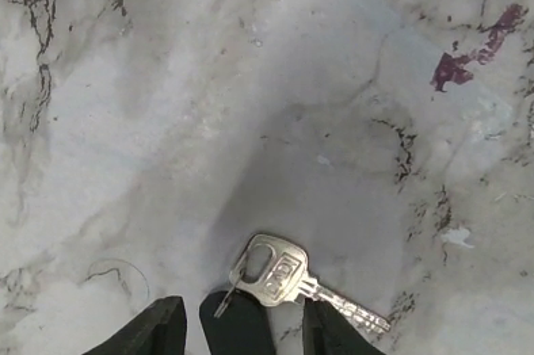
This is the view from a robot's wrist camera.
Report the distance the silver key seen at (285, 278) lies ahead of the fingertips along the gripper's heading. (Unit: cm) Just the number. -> 1.8
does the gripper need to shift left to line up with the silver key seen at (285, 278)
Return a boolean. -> False
